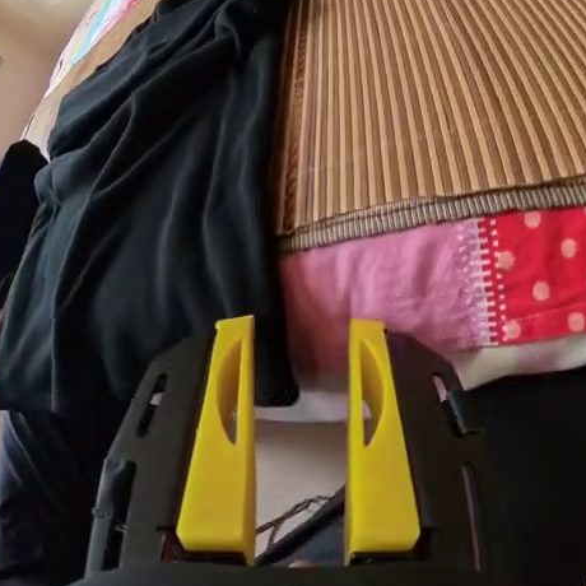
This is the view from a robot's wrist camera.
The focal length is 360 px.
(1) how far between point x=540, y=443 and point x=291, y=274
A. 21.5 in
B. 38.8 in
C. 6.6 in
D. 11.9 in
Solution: C
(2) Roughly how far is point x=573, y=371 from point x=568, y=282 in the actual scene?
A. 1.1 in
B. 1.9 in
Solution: B
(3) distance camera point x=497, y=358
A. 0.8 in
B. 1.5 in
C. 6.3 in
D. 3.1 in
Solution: C
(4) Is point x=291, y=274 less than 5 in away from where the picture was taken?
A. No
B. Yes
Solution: A
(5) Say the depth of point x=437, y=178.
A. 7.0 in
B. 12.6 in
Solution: A
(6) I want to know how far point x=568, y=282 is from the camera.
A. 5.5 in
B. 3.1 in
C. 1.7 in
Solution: A
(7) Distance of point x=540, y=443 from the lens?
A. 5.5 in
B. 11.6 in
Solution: A
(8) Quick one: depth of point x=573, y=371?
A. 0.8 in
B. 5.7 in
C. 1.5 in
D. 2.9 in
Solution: B
